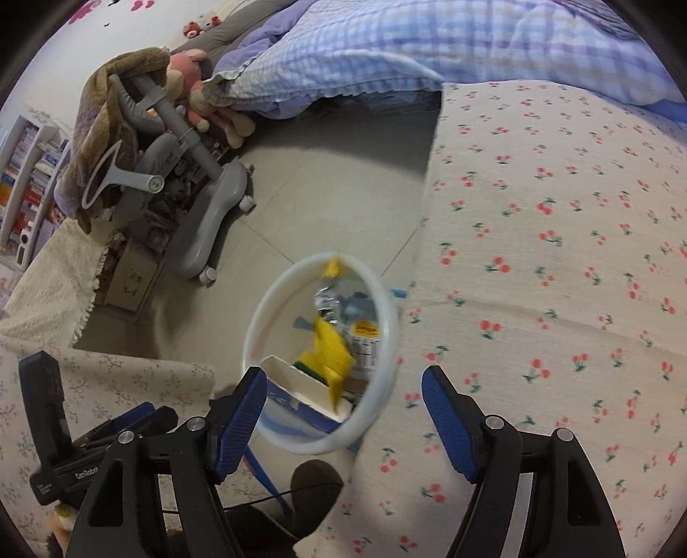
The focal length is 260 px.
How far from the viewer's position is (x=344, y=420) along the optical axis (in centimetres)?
21.6

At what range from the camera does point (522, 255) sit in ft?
0.50

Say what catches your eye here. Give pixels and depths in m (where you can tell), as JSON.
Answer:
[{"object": "carton", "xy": [296, 384], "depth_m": 0.229}, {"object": "blurred yellow wrapper", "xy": [329, 356], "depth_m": 0.219}, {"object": "clear crumpled bottle", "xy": [363, 333]}]

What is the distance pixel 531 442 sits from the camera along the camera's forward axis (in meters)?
0.06

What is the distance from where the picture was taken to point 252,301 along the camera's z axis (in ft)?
2.52

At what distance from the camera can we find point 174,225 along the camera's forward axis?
1.29 m

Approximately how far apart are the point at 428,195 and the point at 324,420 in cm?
22.9

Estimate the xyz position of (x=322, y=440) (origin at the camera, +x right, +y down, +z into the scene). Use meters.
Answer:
(-0.018, 0.103, 0.179)

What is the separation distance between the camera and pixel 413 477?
14.4 cm

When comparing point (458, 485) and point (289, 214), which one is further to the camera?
point (289, 214)

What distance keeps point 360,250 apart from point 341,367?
45.8cm

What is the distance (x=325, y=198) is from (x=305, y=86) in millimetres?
370

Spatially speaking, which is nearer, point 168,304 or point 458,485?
point 458,485

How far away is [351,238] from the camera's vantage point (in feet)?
2.15

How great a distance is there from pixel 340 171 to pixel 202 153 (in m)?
0.66

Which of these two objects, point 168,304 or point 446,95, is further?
point 168,304

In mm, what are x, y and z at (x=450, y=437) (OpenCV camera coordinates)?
(37, 47, 80)

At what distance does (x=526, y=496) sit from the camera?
3.89 inches
